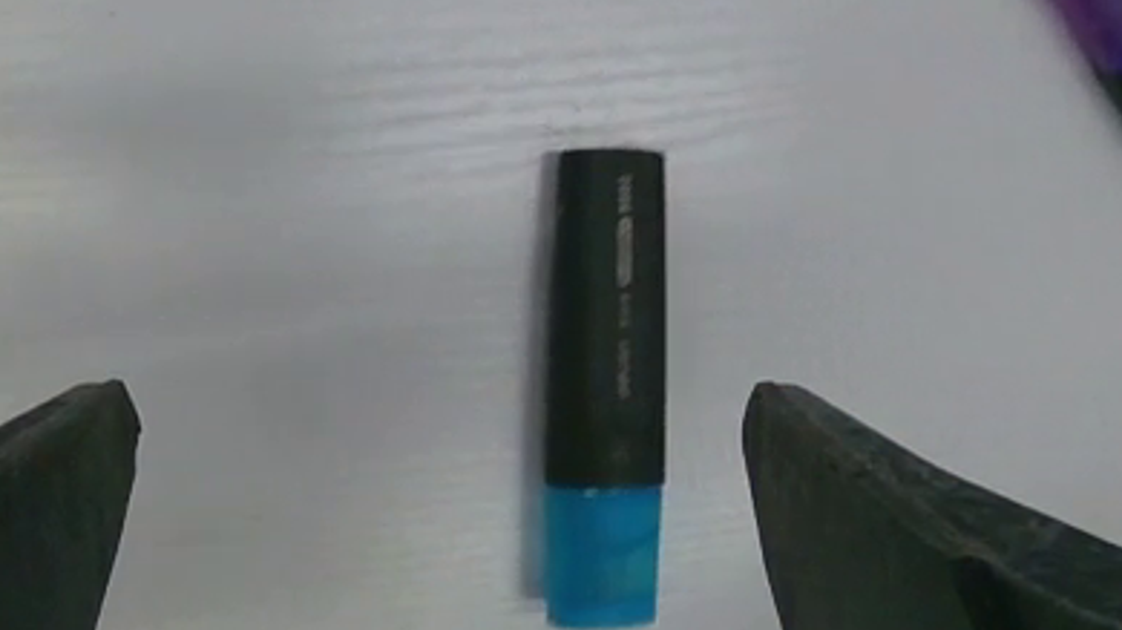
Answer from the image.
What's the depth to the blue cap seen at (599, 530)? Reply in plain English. The distance from the camera to the blue cap seen at (599, 530) is 0.242 meters.
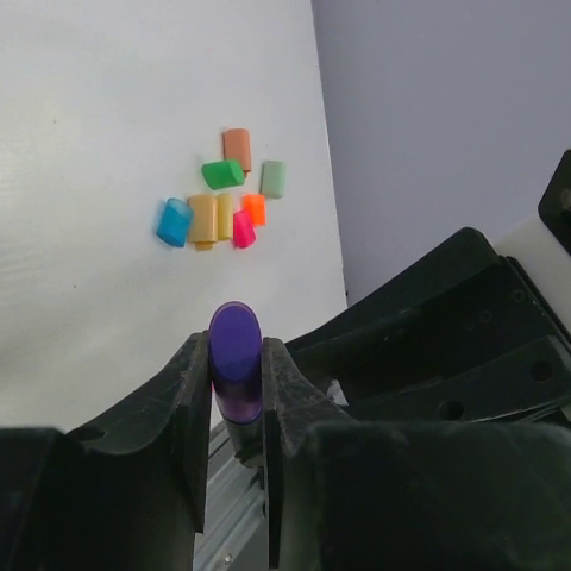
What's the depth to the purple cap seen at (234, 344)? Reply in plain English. The distance from the camera to the purple cap seen at (234, 344) is 0.130 meters.
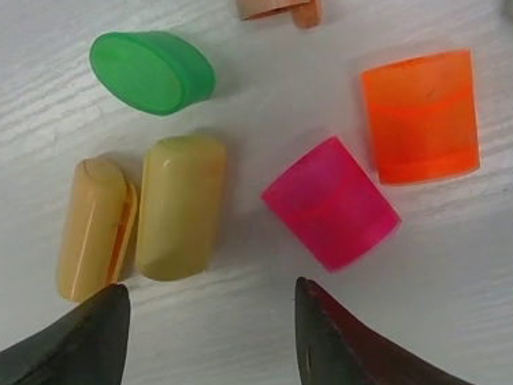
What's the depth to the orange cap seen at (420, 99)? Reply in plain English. The distance from the camera to the orange cap seen at (420, 99) is 0.136 meters.
